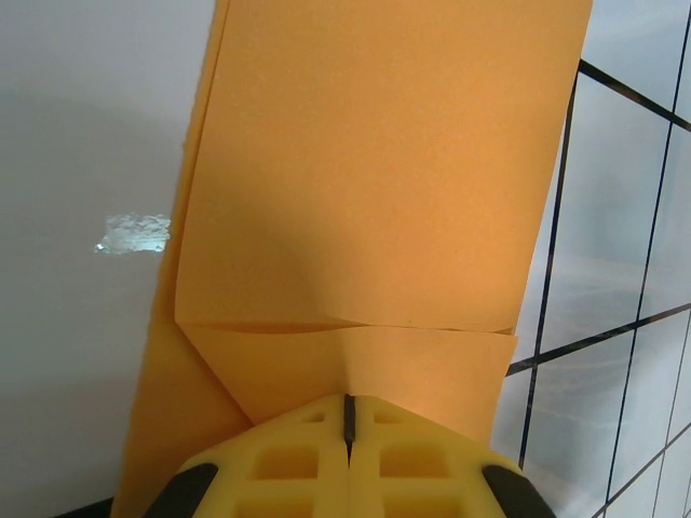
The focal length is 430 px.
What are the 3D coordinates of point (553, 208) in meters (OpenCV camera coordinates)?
(0.070, -0.018, 0.141)

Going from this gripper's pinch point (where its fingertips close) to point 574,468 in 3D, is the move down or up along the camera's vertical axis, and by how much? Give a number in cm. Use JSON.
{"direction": "down", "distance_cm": 5.9}

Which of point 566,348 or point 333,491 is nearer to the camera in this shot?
point 333,491

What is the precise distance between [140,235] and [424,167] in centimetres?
6.3

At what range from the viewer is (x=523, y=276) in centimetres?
13.4

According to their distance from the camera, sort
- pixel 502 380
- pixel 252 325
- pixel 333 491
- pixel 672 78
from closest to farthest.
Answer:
1. pixel 333 491
2. pixel 252 325
3. pixel 502 380
4. pixel 672 78

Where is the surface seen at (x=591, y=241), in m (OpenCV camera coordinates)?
(0.096, -0.008, 0.164)

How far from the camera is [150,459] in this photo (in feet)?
0.23

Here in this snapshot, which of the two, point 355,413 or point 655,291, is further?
point 655,291

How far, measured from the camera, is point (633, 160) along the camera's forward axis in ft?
0.58

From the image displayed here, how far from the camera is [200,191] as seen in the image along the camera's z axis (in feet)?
0.23

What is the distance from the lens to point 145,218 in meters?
0.06

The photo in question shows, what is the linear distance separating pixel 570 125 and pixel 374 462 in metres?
0.13

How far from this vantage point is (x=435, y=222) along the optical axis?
0.10 m

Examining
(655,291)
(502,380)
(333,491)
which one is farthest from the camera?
(655,291)

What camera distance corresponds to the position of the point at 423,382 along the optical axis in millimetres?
111

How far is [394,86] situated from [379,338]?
0.06m

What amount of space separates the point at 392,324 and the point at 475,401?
0.05 meters

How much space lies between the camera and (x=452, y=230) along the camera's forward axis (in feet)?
0.36

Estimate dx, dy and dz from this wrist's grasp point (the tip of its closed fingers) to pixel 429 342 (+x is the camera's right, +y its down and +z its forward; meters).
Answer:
(0.021, -0.013, 0.016)

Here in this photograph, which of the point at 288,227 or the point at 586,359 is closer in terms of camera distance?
the point at 288,227

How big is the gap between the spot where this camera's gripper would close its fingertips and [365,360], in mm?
13

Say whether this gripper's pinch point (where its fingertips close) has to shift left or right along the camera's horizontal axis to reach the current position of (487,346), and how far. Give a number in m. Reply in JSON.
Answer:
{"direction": "right", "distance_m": 0.041}

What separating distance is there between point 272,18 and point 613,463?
0.865 feet

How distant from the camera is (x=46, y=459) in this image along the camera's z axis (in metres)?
0.06

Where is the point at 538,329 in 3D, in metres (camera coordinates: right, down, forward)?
(0.068, 0.024, 0.148)

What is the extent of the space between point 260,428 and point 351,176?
0.05 meters
